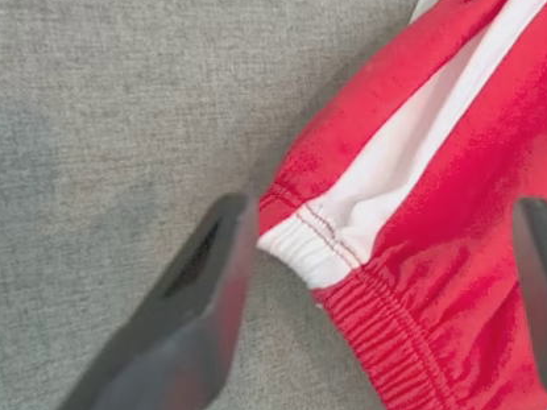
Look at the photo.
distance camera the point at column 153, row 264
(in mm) 186
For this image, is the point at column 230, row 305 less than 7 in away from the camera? Yes.
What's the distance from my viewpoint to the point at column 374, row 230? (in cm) 17.3
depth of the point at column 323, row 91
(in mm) 205
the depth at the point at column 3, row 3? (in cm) 16.4
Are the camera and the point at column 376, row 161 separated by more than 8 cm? Yes.
